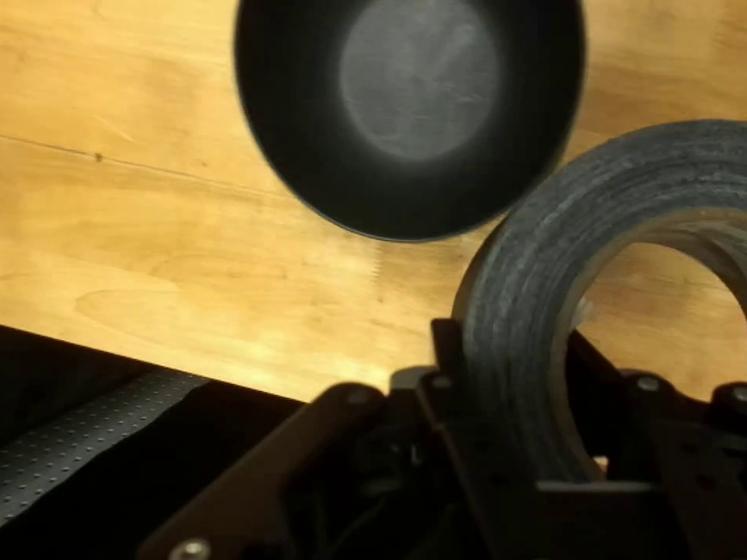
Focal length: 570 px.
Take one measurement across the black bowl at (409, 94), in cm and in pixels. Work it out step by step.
Actual size ≈ 16.0 cm
Opposite edges: (247, 120), (571, 120)
Size in pixels = 571 - 247 = 324 px
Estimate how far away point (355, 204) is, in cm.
31.4
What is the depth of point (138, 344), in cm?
43.9
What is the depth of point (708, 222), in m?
0.148
